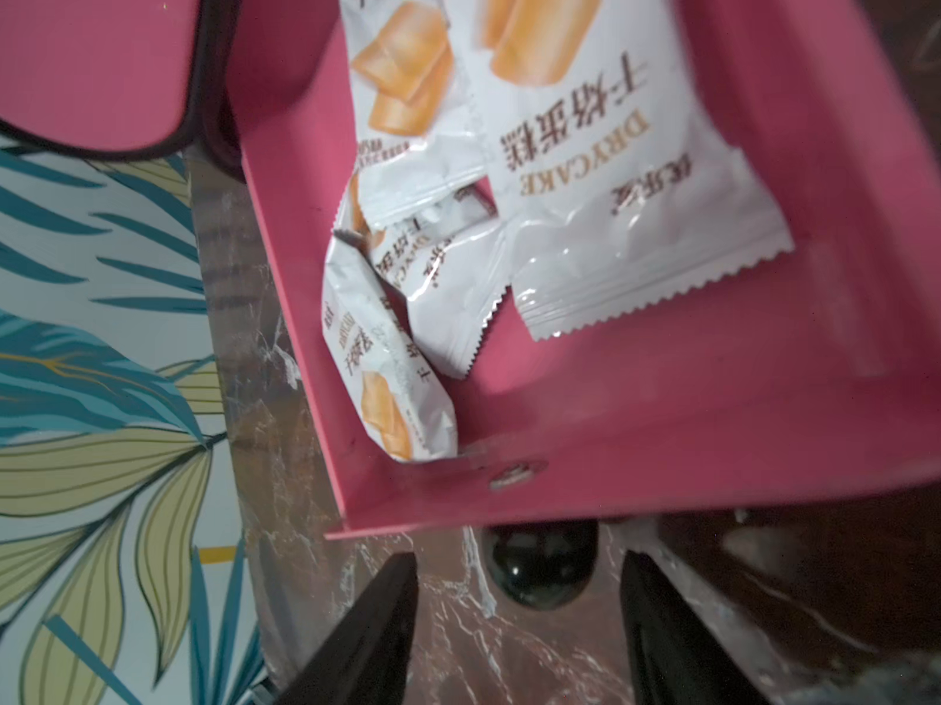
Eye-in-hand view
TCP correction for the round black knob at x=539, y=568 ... Right: 5 millimeters; up: 8 millimeters
